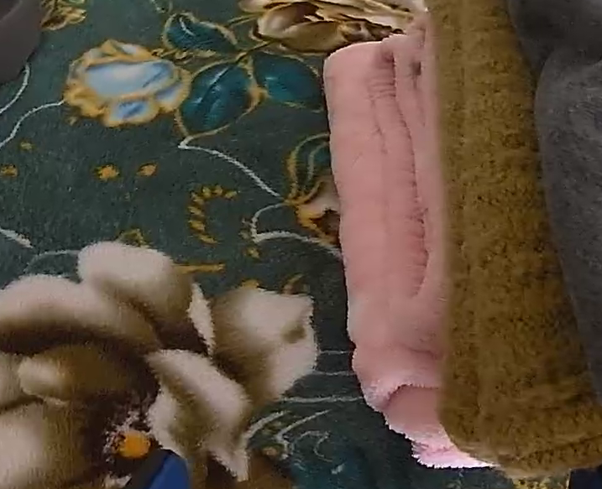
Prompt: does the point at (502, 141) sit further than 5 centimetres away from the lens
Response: yes

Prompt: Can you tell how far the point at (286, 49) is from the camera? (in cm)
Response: around 30.7 centimetres

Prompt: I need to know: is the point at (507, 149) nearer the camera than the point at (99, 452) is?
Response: yes

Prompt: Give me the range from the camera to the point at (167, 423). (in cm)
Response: around 17.9 centimetres

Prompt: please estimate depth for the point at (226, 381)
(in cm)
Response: around 19.2 centimetres

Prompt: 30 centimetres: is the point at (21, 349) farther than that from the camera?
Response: no

